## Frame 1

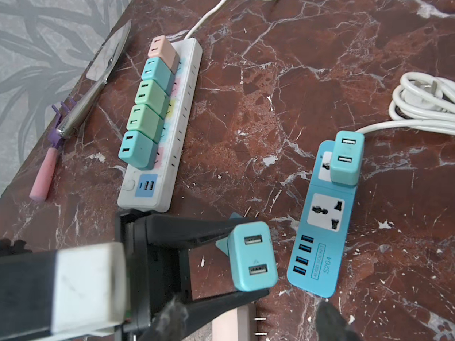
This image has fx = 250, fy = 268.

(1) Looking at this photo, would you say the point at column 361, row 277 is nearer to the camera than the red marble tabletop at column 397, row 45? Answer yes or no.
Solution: yes
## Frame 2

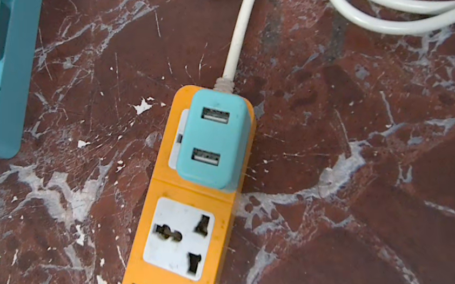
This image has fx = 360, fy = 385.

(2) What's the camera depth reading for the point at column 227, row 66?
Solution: 9.3 inches
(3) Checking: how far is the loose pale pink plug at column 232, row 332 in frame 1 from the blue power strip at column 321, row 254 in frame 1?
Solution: 4.8 inches
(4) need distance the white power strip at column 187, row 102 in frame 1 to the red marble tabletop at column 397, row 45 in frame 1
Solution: 12.9 inches
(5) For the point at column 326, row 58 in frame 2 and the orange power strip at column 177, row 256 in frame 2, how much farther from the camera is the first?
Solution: 1.5 inches
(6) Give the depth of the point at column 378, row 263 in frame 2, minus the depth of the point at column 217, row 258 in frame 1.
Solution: -4.0 inches
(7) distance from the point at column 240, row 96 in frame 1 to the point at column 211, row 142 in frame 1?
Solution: 3.5 inches
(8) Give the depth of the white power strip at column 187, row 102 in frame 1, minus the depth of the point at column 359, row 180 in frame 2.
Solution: 7.9 inches
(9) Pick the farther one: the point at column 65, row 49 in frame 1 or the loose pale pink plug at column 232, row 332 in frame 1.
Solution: the point at column 65, row 49 in frame 1
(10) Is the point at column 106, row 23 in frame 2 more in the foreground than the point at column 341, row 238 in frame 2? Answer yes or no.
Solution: no
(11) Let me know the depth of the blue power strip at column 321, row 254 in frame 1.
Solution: 9.8 inches
